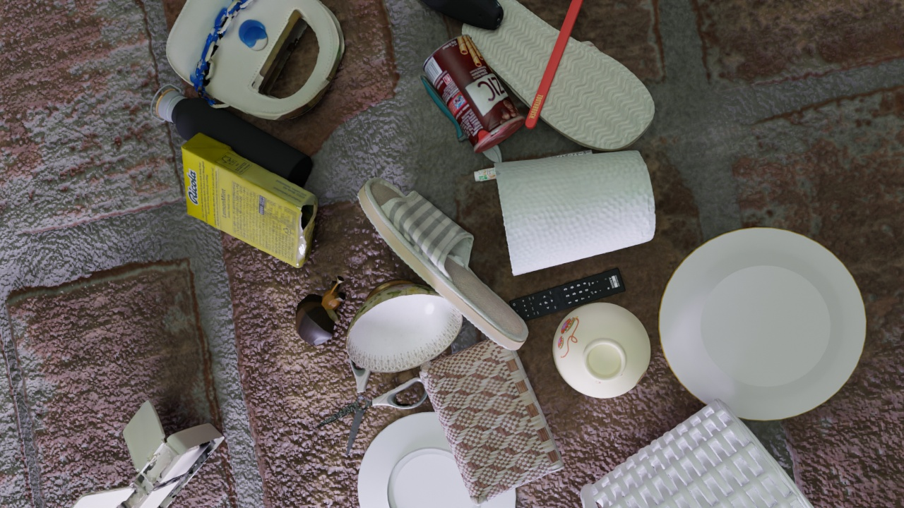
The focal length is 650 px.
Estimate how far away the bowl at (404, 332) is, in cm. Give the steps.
Edge pixels: (348, 326), (461, 326)
True size across the view ~ 13.9 cm
Size in the image = 461 - 348 = 113 px
Depth = focal length * true size / size in the image = 650 * 13.9 / 113 = 80.0 cm
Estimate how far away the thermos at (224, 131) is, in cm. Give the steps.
Edge pixels: (152, 100), (311, 172)
True size across the view ~ 22.8 cm
Size in the image = sqrt((311 - 152)**2 + (172 - 100)**2) = 175 px
Depth = focal length * true size / size in the image = 650 * 22.8 / 175 = 84.7 cm
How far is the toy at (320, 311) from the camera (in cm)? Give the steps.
Edge pixels: (337, 276), (315, 346)
True size across the view ~ 9.4 cm
Size in the image = sqrt((337 - 315)**2 + (346 - 276)**2) = 73 px
Depth = focal length * true size / size in the image = 650 * 9.4 / 73 = 83.7 cm
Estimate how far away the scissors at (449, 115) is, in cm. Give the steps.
Edge pixels: (420, 79), (501, 159)
True size across the view ~ 14.4 cm
Size in the image = sqrt((501 - 420)**2 + (159 - 79)**2) = 114 px
Depth = focal length * true size / size in the image = 650 * 14.4 / 114 = 82.1 cm
